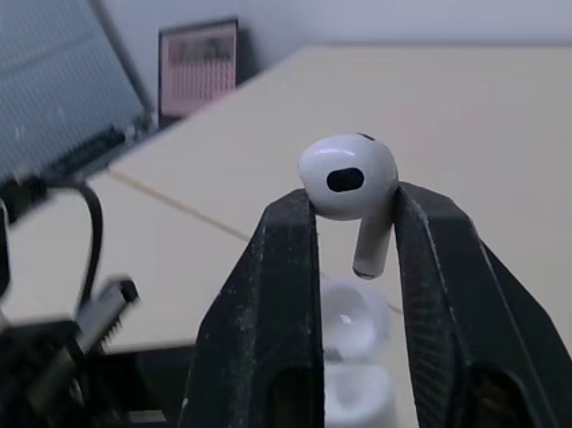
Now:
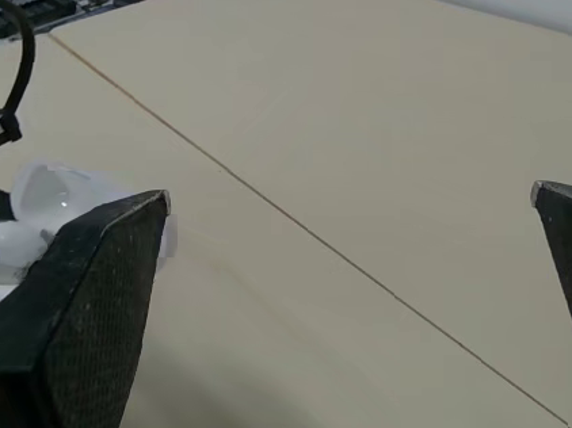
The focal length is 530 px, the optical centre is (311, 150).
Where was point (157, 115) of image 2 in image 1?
[230, 234]
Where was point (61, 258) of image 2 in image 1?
on the gripper
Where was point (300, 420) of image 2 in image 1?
out of view
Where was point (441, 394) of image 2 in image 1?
out of view
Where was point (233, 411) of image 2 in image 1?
out of view
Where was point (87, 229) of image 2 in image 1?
on the gripper
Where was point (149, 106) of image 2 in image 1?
[220, 226]
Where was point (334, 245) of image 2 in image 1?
hidden
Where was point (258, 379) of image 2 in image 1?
out of view
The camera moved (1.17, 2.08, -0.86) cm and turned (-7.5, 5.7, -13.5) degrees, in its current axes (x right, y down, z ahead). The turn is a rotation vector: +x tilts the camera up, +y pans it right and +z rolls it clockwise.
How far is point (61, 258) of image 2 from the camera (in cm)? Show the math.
Same point in image 1: it moves with the camera, so can't triangulate
Depth by eye ≈ 7.0 cm
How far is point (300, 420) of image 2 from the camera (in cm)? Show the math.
Same point in image 1: out of view, so can't triangulate
Depth by eye ≈ 23.3 cm
